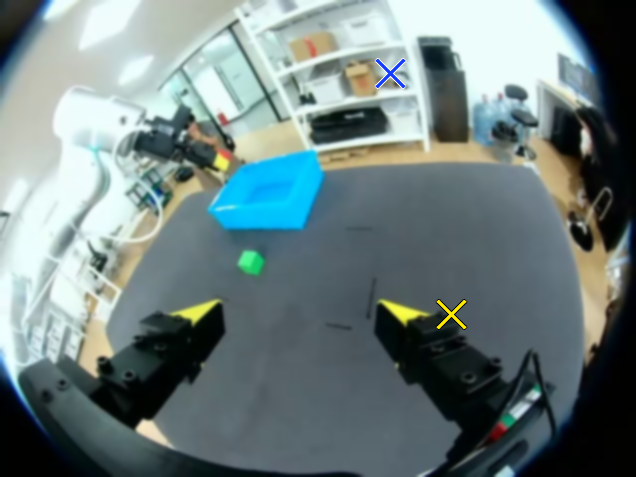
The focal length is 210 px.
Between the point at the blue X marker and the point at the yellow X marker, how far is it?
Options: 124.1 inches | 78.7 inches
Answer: 78.7 inches
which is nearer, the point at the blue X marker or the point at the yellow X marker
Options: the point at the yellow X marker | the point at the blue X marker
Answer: the point at the yellow X marker
